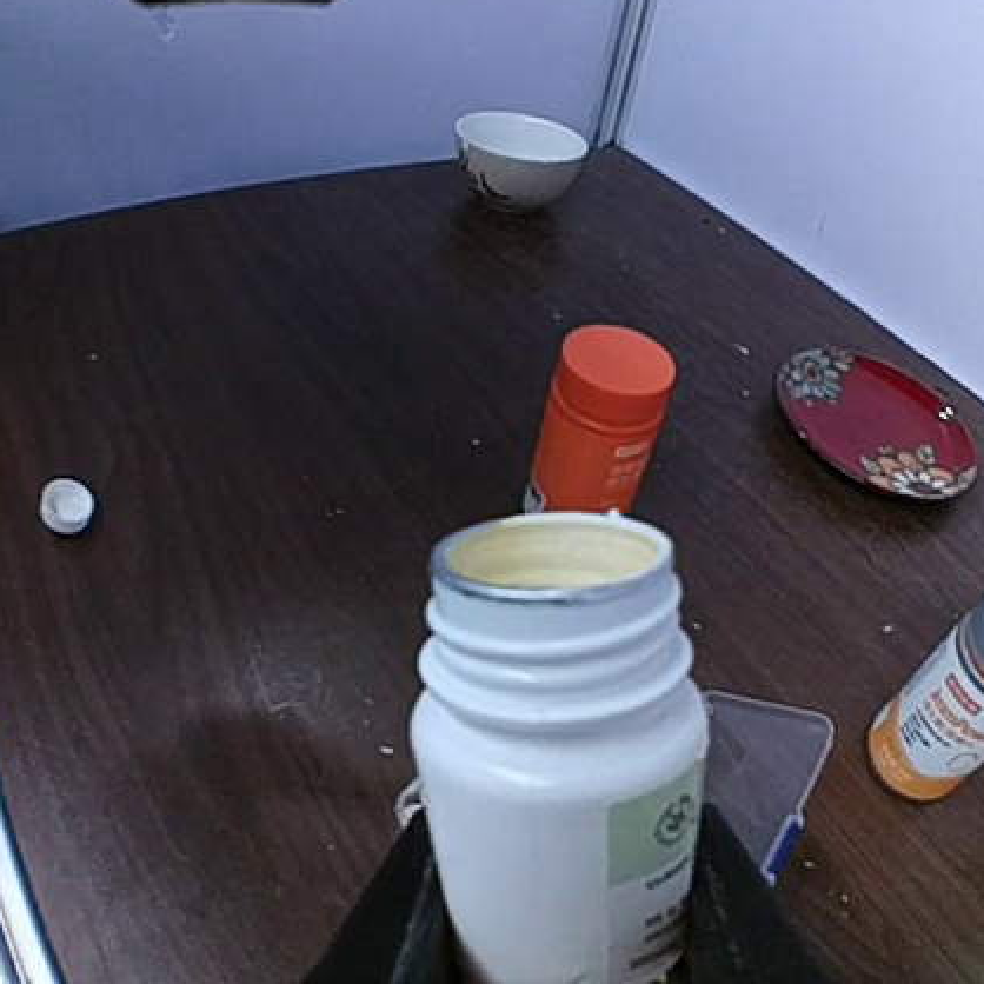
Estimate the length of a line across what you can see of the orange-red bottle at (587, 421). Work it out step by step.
True size ~ 5.0 cm
Endpoints: (547, 410), (655, 442)
Size in the image = sqrt((655 - 547)**2 + (442 - 410)**2) = 113 px
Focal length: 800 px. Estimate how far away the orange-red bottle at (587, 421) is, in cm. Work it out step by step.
Depth = focal length * true size / size in the image = 800 * 5.0 / 113 = 35.4 cm
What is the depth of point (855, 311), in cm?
68.4
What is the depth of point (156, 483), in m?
0.377
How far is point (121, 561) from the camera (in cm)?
33.5
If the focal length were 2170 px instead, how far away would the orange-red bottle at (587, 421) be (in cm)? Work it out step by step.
Depth = focal length * true size / size in the image = 2170 * 5.0 / 113 = 96.0 cm
